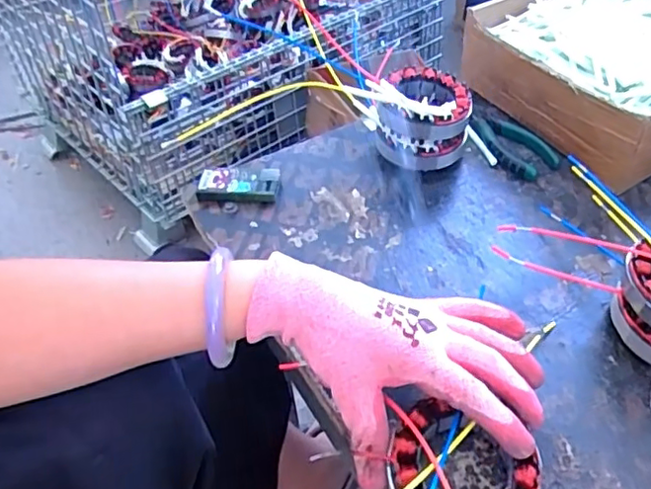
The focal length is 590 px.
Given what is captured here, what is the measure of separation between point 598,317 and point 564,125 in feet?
0.66

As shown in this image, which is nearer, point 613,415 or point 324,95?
point 613,415

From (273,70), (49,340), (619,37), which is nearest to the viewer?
(49,340)

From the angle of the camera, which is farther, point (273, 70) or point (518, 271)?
point (273, 70)

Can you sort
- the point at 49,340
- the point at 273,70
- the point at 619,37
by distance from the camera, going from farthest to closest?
the point at 273,70 > the point at 619,37 > the point at 49,340

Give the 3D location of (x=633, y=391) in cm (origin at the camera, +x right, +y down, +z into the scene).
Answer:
(21.4, 10.3, 38.8)

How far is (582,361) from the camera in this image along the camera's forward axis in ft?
1.34

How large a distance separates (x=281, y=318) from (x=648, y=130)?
13.65 inches

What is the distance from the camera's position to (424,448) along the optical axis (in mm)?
343

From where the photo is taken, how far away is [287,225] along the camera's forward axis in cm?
50.9

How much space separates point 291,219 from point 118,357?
0.19 m

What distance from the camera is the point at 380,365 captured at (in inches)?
13.51

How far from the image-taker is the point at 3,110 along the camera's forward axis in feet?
5.45

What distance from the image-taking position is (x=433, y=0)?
1.31 m

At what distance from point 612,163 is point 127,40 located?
3.975 ft

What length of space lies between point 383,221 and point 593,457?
244mm

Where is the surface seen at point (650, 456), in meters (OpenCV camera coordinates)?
(0.208, 0.136, 0.360)

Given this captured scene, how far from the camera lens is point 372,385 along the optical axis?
1.134 ft

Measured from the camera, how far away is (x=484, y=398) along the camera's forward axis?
0.33 m

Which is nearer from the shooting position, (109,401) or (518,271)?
(109,401)

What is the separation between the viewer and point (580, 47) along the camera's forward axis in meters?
0.53

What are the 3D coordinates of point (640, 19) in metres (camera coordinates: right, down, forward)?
(0.369, -0.264, 0.614)

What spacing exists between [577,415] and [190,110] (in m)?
0.95
